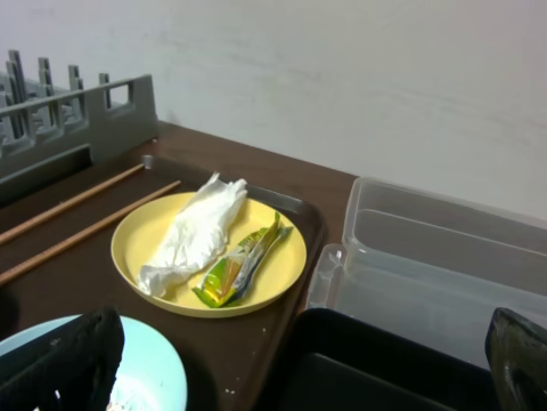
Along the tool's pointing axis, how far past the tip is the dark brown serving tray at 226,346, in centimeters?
about 14.3 centimeters
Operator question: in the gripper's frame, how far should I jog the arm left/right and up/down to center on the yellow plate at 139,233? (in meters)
0.164 meters left, 0.111 meters down
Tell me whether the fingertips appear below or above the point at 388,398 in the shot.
above
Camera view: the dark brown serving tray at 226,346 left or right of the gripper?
left
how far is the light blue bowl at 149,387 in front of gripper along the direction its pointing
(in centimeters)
about 8.9 centimeters
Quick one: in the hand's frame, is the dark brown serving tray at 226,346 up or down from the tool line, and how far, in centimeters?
14.9 centimeters down
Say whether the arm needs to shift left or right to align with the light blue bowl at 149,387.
left
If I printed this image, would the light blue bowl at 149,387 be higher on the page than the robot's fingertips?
no
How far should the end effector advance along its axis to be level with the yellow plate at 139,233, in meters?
about 0.254 meters
